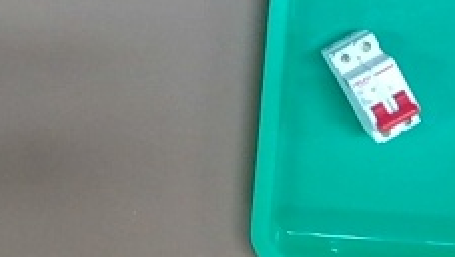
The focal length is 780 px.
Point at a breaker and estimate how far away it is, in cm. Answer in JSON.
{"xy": [371, 87], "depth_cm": 55.3}
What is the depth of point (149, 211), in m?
0.638
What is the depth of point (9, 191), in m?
0.643
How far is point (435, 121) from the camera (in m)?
0.610
